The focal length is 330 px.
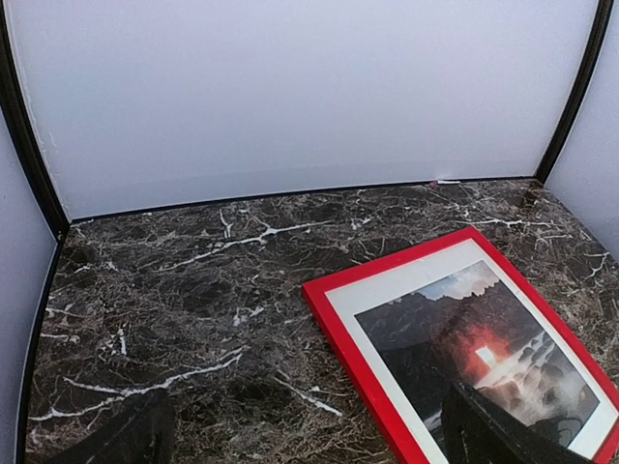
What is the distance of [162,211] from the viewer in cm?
53.7

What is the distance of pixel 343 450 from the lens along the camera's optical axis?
0.286m

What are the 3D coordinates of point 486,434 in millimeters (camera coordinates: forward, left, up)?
(64, -47, -51)

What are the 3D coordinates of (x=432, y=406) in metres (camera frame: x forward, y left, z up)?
(0.312, -0.145, -0.190)

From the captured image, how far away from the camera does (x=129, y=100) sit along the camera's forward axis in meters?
0.430

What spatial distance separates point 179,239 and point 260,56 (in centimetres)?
30.5

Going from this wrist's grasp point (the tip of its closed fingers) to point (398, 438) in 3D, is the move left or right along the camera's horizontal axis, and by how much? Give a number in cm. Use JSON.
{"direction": "right", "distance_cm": 9.8}

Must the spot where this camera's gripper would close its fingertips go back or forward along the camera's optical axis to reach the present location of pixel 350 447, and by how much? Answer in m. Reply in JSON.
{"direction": "forward", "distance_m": 0.197}

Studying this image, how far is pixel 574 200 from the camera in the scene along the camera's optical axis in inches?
27.36

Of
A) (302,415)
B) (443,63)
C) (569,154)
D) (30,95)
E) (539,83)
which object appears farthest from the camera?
(569,154)

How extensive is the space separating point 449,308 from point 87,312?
491mm

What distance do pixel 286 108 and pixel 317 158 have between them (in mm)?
115

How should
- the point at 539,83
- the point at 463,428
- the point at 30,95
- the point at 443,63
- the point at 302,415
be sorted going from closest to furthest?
1. the point at 463,428
2. the point at 302,415
3. the point at 30,95
4. the point at 443,63
5. the point at 539,83

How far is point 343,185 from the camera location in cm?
65.0

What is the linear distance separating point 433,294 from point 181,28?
51.5cm

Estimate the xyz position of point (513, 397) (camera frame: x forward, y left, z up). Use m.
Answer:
(0.313, -0.259, -0.201)

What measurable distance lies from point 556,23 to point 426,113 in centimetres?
42.3

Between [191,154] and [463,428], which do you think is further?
[191,154]

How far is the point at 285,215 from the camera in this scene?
1.802 ft

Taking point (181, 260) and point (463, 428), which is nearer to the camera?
point (463, 428)

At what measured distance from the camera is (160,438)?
0.266 ft

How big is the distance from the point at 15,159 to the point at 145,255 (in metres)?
0.282

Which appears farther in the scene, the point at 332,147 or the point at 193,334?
the point at 332,147

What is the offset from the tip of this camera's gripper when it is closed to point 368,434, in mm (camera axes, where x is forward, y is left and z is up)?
(207, -68, -157)

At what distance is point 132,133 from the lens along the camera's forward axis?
46.8cm

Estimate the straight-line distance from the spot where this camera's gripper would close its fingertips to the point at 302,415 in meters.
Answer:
0.260

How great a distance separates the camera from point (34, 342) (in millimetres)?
327
